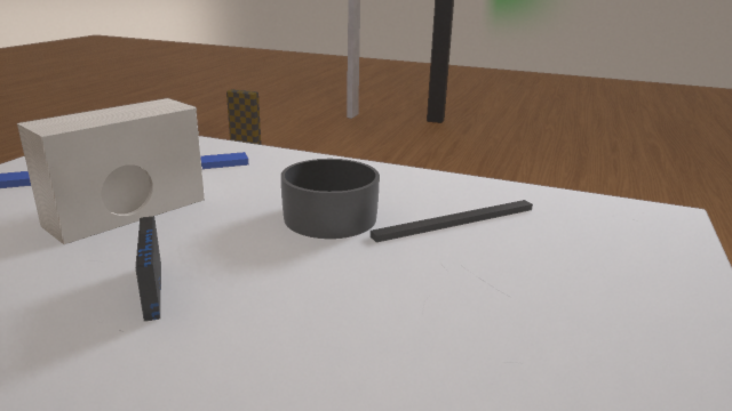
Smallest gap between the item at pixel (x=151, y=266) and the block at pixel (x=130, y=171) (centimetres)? About 5.7 centimeters
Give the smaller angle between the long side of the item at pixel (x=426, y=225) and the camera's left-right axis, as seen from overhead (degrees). About 26°
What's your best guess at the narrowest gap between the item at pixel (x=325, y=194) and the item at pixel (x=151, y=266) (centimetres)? About 8.0 centimeters
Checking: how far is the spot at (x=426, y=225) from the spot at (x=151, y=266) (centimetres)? About 16.9 centimeters
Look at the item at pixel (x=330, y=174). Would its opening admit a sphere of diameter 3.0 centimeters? Yes
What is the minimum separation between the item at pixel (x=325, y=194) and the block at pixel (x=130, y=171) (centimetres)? About 6.1 centimeters
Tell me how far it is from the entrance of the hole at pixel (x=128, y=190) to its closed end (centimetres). About 0.4 centimeters
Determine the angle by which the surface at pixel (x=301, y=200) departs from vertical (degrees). About 1°
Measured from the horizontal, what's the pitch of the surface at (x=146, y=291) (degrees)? About 90°
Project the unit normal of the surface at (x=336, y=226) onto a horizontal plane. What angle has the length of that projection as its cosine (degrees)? About 3°
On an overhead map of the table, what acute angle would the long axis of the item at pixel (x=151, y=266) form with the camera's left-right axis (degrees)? About 72°
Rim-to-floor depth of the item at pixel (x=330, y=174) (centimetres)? About 2.8 centimeters
